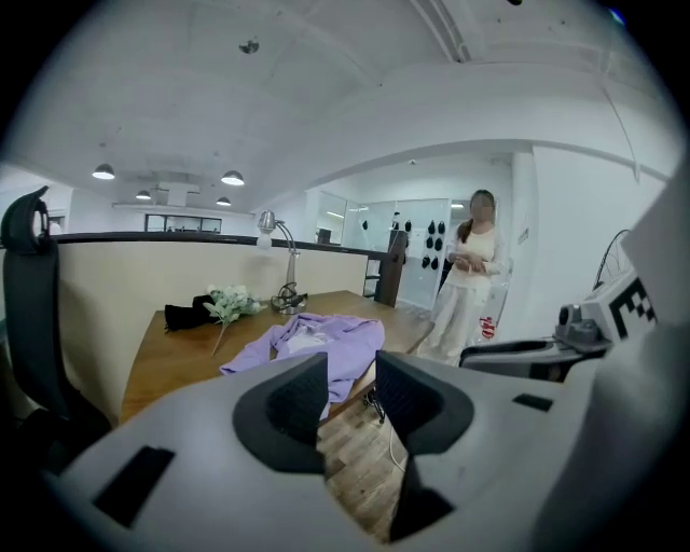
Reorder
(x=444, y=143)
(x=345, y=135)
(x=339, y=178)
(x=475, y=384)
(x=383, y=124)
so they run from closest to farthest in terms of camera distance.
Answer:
(x=475, y=384), (x=444, y=143), (x=383, y=124), (x=345, y=135), (x=339, y=178)

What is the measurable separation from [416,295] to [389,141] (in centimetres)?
294.6

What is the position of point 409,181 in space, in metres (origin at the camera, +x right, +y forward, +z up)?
(1.379, 3.289, 2.087)

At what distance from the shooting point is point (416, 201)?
3314mm

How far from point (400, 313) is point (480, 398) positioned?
786 mm

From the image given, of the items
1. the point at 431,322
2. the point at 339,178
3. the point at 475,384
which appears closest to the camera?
the point at 475,384

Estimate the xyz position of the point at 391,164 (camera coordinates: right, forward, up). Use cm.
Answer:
(54.3, 177.8, 136.4)

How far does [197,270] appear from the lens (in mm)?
489

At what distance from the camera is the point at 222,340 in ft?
1.230

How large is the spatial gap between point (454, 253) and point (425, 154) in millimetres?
1153

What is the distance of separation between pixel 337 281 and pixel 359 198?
3.931 m

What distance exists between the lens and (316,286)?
0.915m

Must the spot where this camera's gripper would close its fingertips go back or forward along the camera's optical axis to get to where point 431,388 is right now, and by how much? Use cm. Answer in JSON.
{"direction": "back", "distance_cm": 5.6}

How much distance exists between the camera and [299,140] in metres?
2.725

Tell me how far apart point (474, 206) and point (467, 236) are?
0.816ft

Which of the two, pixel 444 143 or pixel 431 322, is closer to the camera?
pixel 431 322

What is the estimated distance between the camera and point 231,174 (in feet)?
9.091

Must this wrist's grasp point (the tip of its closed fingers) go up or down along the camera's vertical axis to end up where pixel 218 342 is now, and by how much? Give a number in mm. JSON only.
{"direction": "down", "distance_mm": 131}

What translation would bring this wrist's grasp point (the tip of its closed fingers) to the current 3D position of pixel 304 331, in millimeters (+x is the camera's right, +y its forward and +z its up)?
(-130, 321, -109)

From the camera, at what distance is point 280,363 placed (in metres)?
0.086

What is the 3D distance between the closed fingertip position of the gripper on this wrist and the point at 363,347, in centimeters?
35.9

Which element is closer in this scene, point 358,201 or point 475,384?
point 475,384

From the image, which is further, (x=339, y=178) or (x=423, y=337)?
(x=339, y=178)

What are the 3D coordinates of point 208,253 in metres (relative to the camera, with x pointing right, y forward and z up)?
(-0.538, 0.512, 0.075)

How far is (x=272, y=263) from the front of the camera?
2.332 ft

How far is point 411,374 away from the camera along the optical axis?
0.228 ft

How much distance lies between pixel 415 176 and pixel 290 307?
3.835 metres
